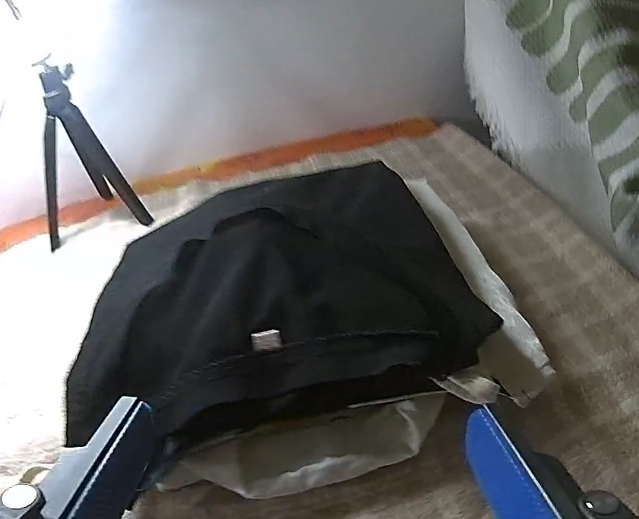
Q1. Which object, the spot at pixel (448, 117) or the spot at pixel (243, 96), has more distance to the camera?
A1. the spot at pixel (448, 117)

Q2. Checking: how far is the spot at pixel (204, 293) from my camera right now (cm)?
A2. 27.4 cm

Q3. From the camera, how far is the spot at pixel (513, 17) (cm)?
A3. 47.2 cm

Q4. Give me the range from the camera to the spot at pixel (313, 233). Use cm.
A4. 30.4 cm

Q5. how far between the spot at pixel (204, 293) and the spot at pixel (243, 96)
Use cm.
A5. 38.2 cm

Q6. Please compute the straight-line distance between the spot at pixel (448, 117) and the spot at pixel (513, 17). Use cm.
A6. 21.7 cm

Q7. Roughly how far is the spot at pixel (313, 233) from the spot at pixel (253, 22) in the actual scene (cm)?
A7. 35.9 cm

Q8. Give the depth of the spot at pixel (253, 22) relative to the camera. Use cm.
A8. 51.9 cm

